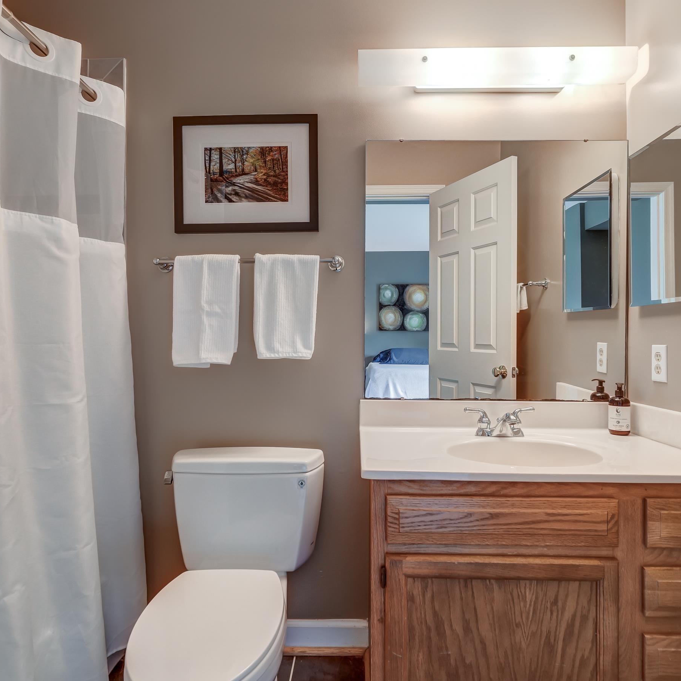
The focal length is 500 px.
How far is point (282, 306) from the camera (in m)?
1.532
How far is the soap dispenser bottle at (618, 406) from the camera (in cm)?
148.9
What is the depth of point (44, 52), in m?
1.145
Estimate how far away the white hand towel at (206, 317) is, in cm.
153.3
